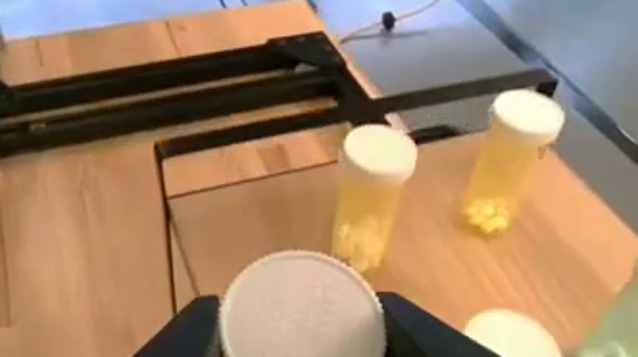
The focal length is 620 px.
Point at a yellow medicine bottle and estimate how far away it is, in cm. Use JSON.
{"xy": [527, 116], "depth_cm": 23.7}
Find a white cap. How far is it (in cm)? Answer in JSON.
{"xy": [300, 317], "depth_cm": 9.6}
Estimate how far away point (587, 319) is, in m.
0.25
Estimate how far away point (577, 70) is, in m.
2.13
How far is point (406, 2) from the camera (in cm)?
240.7
